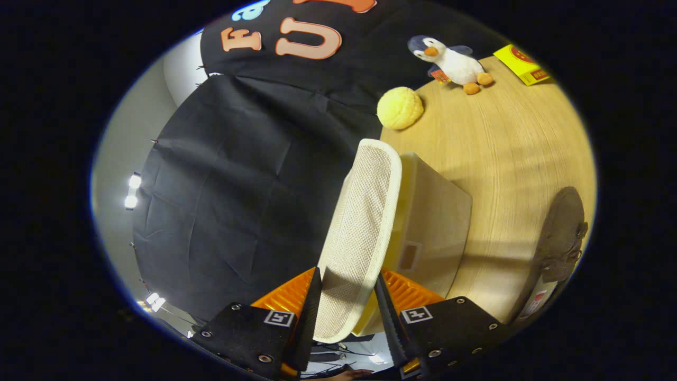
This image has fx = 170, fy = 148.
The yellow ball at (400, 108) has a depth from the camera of 42 cm.
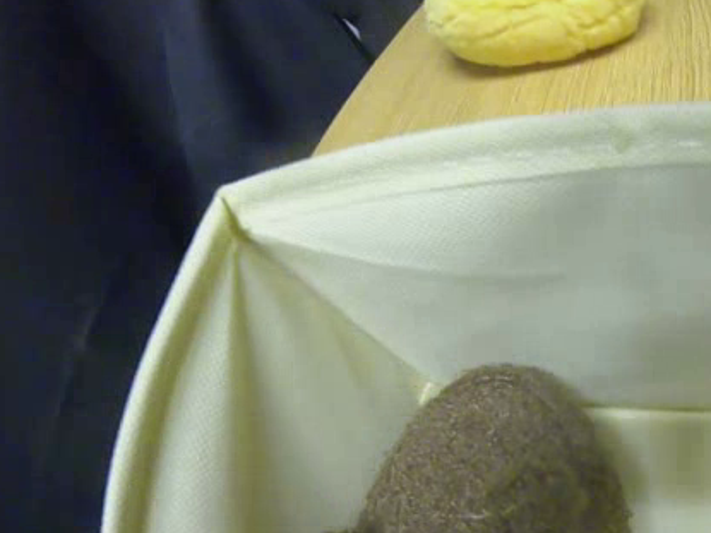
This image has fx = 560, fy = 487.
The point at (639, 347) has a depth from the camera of 15 cm.
